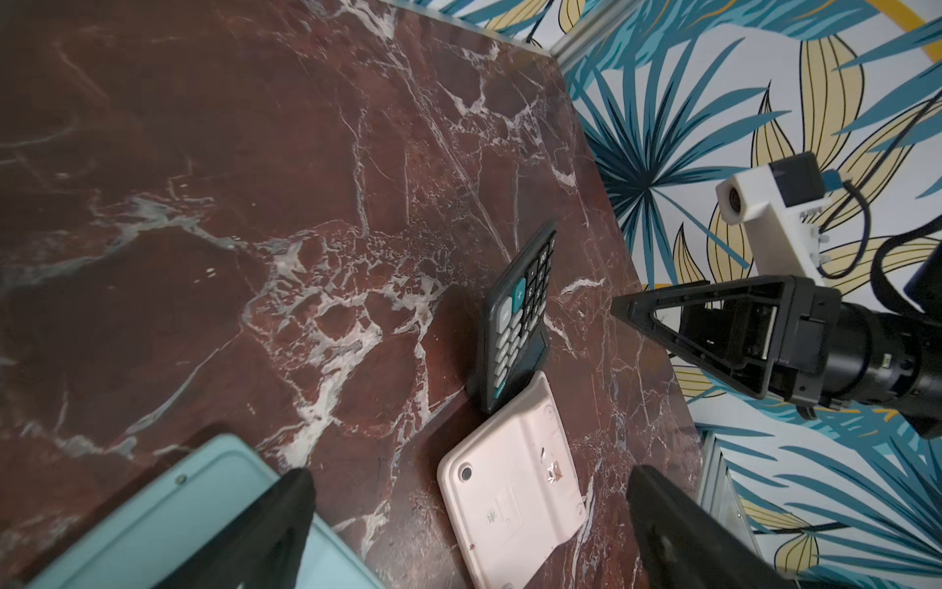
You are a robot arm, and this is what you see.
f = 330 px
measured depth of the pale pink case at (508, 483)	25.3 centimeters.
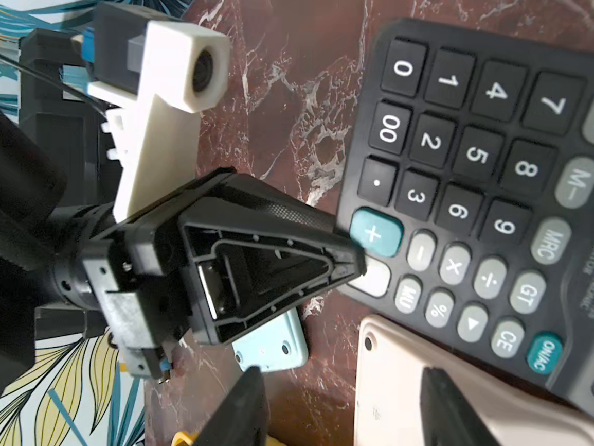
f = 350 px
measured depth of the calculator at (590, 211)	11.7 centimeters.
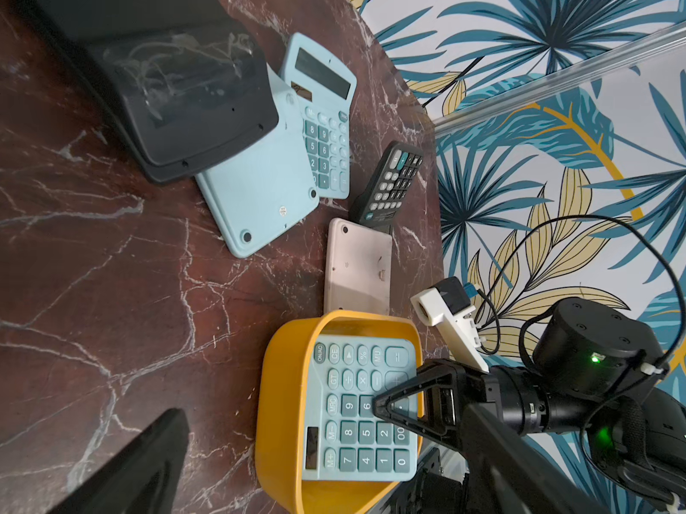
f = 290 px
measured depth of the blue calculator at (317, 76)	32.3 centimeters.
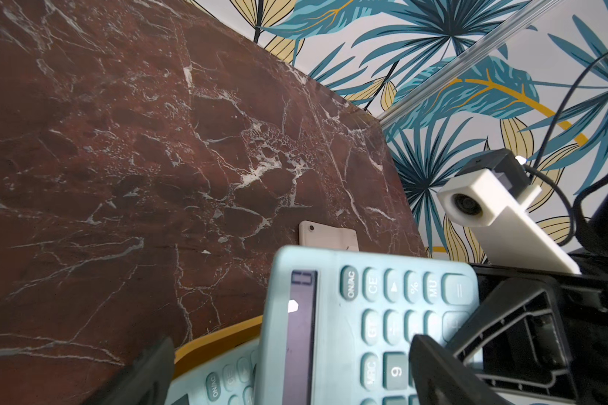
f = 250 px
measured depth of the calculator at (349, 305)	13.5 centimeters.
